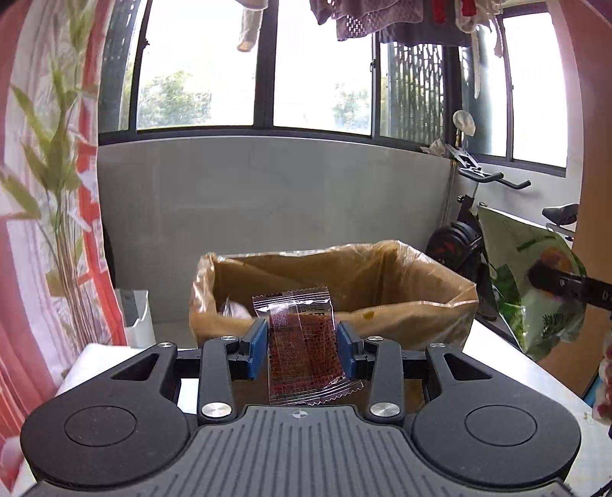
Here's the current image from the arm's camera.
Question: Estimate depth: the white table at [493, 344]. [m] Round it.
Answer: 0.52 m

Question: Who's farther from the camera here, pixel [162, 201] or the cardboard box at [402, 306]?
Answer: pixel [162, 201]

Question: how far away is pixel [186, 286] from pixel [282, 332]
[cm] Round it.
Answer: 145 cm

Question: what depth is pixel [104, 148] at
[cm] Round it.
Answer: 109 cm

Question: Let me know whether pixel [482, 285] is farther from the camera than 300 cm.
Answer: no

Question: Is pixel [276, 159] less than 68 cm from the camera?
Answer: no

